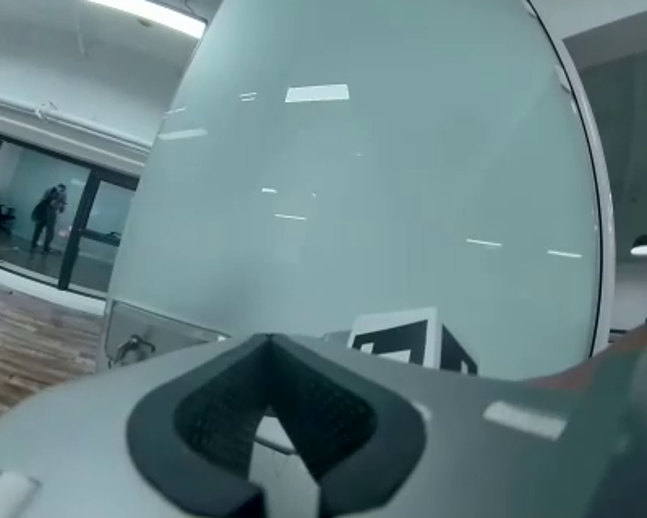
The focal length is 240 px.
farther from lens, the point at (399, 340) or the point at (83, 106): The point at (83, 106)
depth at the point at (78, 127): 1.49 m
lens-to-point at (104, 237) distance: 2.26 m
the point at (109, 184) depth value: 2.20 m
